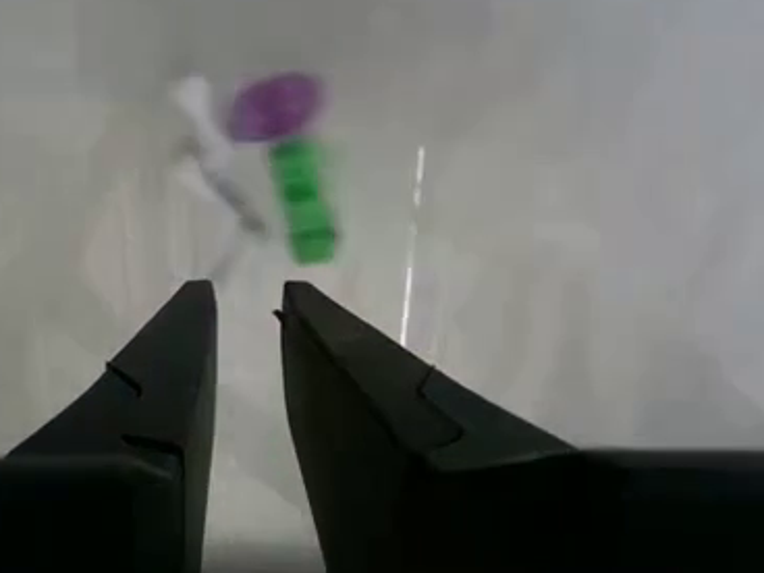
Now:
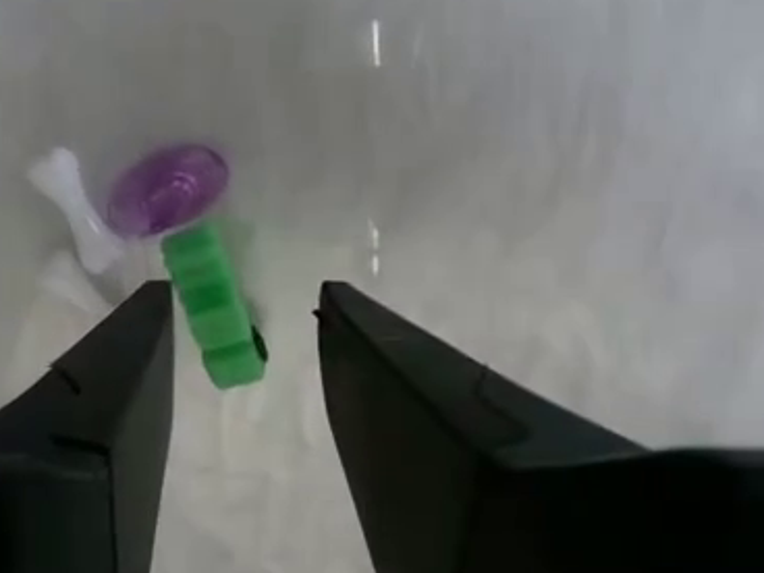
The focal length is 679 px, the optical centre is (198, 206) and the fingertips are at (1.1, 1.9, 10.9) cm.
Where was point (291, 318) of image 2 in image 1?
[364, 206]
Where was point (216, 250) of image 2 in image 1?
[308, 158]
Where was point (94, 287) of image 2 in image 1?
[211, 181]
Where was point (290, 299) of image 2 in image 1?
[364, 191]
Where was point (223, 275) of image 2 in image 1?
[311, 177]
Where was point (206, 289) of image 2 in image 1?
[297, 187]
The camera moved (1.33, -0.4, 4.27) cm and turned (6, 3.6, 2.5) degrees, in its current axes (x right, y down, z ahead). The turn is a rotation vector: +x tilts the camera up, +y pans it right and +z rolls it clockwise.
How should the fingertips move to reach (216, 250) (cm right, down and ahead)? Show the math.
In image 1: (308, 158)
Lens distortion: small
Corrected for the turn = (308, 158) rotated by (-6, -3.6, -2.5) degrees = (264, 226)
Parallax in x = 264 - 216 = 48 px
Pixels from centre = 264 - 198 = 66 px
Depth = (focal length · move right - pixels from centre · move ahead) / parallax = (679 · 1.33 - 66 · 4.27) / 48 = (903.07 - 281.82) / 48 = 621.25 / 48 = 12.9 cm
Right of the camera = (x - centre x) · depth / focal length = (216 - 198) · 12.9 / 679 = 0.3 cm
Down from the camera = (y - centre y) · depth / focal length = (250 - 206) · 12.9 / 679 = 0.8 cm
From the fingertips = (right, down, depth) - fingertips = (0.3, 0.8, 12.9) - (1.1, 1.9, 10.9) = (-0.8, -1.1, 2.0) cm
Between the fingers? no
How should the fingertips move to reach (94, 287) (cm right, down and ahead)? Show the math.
In image 1: (211, 181)
Lens distortion: small
Corrected for the turn = (211, 181) rotated by (-6, -3.6, -2.5) degrees = (169, 253)
Parallax in x = 169 - 94 = 75 px
Pixels from centre = 169 - 198 = -29 px
Depth = (focal length · move right - pixels from centre · move ahead) / parallax = (679 · 1.33 - (-29) · 4.27) / 75 = (903.07 - (-123.83)) / 75 = 1026.9 / 75 = 13.7 cm
Right of the camera = (x - centre x) · depth / focal length = (94 - 198) · 13.7 / 679 = -2.1 cm
Down from the camera = (y - centre y) · depth / focal length = (287 - 206) · 13.7 / 679 = 1.6 cm
From the fingertips = (right, down, depth) - fingertips = (-2.1, 1.6, 13.7) - (1.1, 1.9, 10.9) = (-3.2, -0.3, 2.8) cm
Between the fingers? no
